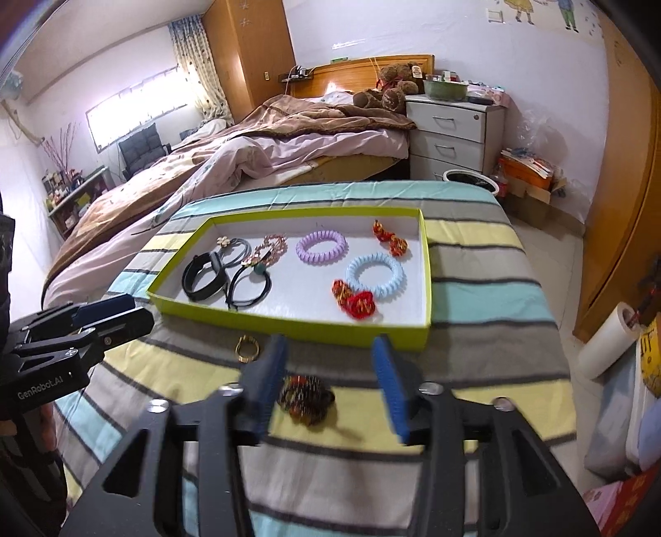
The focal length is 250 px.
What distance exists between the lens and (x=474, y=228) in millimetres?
263

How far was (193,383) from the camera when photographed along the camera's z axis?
0.182 m

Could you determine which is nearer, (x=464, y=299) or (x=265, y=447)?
(x=265, y=447)

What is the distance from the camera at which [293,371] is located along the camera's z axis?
0.181 m

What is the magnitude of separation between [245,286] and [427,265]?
17.7cm

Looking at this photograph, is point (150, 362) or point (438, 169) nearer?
point (150, 362)

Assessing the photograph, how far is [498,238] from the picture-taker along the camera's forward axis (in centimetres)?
24.5

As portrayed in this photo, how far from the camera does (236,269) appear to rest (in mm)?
277

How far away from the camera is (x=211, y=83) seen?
75.73 inches

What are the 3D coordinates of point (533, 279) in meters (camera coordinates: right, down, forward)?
(0.207, 0.002, 0.195)

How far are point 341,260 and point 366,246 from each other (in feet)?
0.109

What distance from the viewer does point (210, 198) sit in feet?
1.484

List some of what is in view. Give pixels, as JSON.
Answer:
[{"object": "gold ring", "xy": [247, 348]}, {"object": "beaded hair tie", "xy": [305, 397]}]

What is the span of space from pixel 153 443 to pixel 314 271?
21.6 centimetres

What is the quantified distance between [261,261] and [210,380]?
0.138 metres

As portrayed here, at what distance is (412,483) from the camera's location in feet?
0.358

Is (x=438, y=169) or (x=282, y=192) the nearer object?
(x=282, y=192)

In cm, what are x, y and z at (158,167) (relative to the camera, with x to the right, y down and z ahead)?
(-116.9, -75.7, 133.9)
